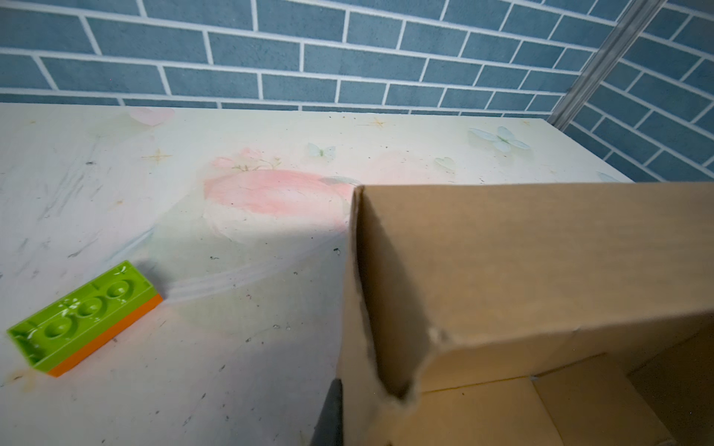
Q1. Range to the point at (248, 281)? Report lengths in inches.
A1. 8.5 inches

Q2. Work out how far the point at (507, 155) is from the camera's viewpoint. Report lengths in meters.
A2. 0.453 meters

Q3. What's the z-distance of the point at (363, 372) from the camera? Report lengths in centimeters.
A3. 6.3 centimeters

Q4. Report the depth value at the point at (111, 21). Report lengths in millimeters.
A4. 297 millimeters

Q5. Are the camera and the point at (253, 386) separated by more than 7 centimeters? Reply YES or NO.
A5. YES

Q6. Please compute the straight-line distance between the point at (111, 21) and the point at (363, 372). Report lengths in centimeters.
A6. 45.8 centimeters

